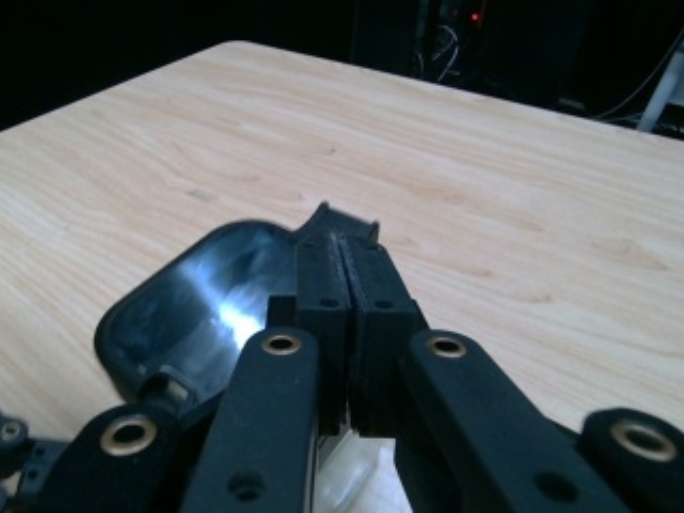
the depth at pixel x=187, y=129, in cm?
About 40.2 centimetres
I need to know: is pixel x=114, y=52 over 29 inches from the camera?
Yes
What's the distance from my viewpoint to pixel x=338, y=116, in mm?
About 424 millimetres
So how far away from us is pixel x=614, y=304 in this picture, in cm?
About 26.2 centimetres
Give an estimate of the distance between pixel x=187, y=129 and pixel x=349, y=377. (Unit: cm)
About 37.3 centimetres
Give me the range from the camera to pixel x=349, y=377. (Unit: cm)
About 8.4 centimetres
